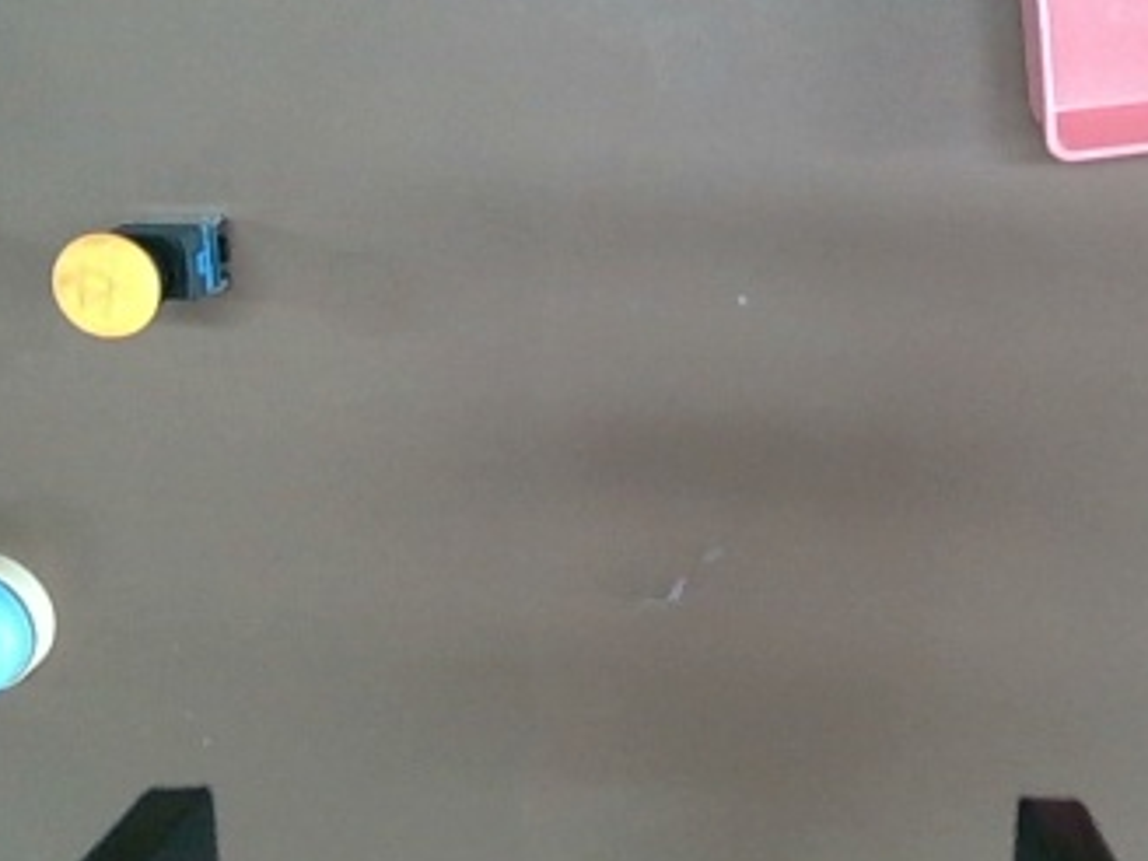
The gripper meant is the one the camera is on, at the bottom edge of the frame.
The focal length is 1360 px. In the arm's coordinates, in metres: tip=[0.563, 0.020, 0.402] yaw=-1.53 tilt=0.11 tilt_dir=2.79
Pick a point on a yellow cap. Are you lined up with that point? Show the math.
Yellow cap: pixel (106, 288)
Where the gripper would land: (726, 267)
Gap right in the picture ≈ -0.220 m
Gap up in the picture ≈ 0.008 m
Picture right, in the arm's axes = (cos(yaw), sin(yaw)) = (cos(-1.53), sin(-1.53)) = (0.041, -0.999)
Picture up, in the arm's axes = (-sin(yaw), cos(yaw)) = (0.999, 0.041)
Move = gap right * picture right + gap up * picture up = -0.220 * (0.041, -0.999) + 0.008 * (0.999, 0.041) = (-0.001, 0.220) m
New position = tip + move = (0.563, 0.020) + (-0.001, 0.220) = (0.562, 0.240) m
Length of the move = sqrt((-0.001)^2 + 0.220^2) = 0.220 m
Lined up (within 0.02 m)? 0.220 >= 0.02, so no
